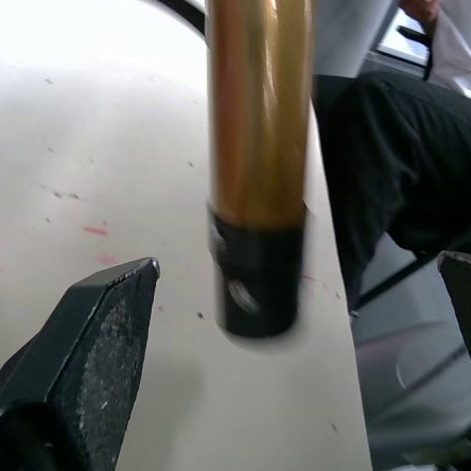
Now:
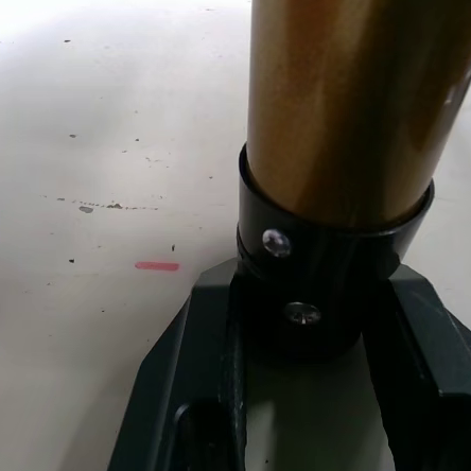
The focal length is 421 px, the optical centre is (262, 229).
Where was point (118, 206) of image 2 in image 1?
[76, 197]
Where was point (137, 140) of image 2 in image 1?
[91, 161]
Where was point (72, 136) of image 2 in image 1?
[51, 150]
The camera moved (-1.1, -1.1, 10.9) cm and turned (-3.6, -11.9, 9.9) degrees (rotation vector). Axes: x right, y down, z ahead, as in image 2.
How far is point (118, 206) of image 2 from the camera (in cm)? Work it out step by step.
In image 1: (76, 197)
Lens distortion: small
Without the rotation = (76, 197) rotated by (3.6, 11.9, -9.9) degrees = (167, 197)
Shift in x = 167 - 118 = 49 px
Pixels from centre = 167 - 262 = -95 px
Depth = (focal length * move right - pixels from centre * move ahead) / shift = (421 * (-1.1) - (-95) * 10.9) / 49 = (-463.1 - (-1035.5)) / 49 = 572.4 / 49 = 11.7 cm
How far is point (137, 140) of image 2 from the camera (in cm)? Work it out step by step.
In image 1: (91, 161)
Lens distortion: small
Without the rotation = (91, 161) rotated by (3.6, 11.9, -9.9) degrees = (174, 160)
Shift in x = 174 - 137 = 37 px
Pixels from centre = 174 - 262 = -88 px
Depth = (focal length * move right - pixels from centre * move ahead) / shift = (421 * (-1.1) - (-88) * 10.9) / 37 = (-463.1 - (-959.2)) / 37 = 496.1 / 37 = 13.4 cm
